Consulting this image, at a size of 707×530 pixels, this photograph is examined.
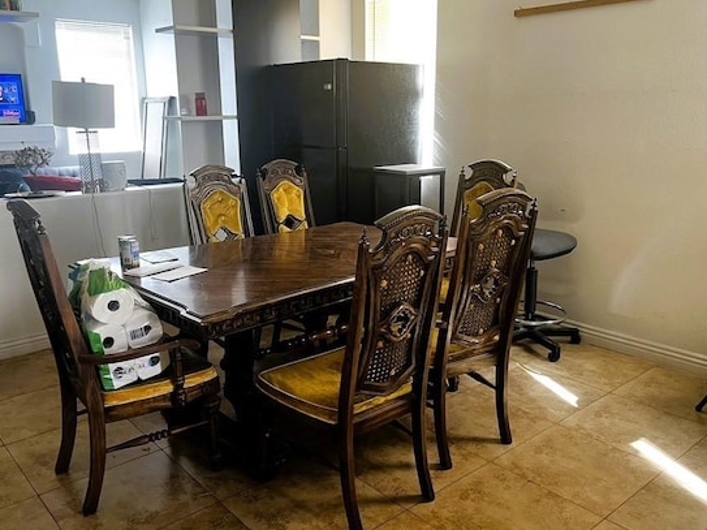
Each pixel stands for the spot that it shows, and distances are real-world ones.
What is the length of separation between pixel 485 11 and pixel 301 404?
3.07 meters

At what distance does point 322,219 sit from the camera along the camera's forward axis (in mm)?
4346

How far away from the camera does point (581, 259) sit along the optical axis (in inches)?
151

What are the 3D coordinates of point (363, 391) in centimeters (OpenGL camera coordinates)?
(3, -41, -204)

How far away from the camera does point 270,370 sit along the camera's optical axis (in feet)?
7.54

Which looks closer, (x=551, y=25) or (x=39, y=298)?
(x=39, y=298)

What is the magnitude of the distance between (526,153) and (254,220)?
196 cm

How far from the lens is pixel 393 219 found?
183 cm

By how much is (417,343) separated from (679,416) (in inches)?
61.5

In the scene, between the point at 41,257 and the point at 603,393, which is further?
the point at 603,393

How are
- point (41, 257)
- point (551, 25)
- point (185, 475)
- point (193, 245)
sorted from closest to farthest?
point (41, 257) → point (185, 475) → point (193, 245) → point (551, 25)

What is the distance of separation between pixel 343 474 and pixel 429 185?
9.27 feet

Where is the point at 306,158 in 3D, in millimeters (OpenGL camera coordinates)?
(-328, 745, -4318)

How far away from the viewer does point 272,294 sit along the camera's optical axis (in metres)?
2.19

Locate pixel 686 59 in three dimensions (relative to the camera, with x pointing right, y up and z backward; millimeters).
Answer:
(1710, 1056, -3194)

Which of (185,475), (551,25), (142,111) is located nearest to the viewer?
(185,475)

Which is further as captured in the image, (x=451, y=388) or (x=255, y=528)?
(x=451, y=388)

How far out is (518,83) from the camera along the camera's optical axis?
3.93m

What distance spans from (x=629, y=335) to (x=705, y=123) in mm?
1241

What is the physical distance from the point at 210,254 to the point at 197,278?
15.7 inches

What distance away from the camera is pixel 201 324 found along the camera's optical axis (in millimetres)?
1979

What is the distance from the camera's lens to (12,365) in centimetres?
350

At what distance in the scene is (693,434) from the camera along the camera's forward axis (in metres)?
2.74
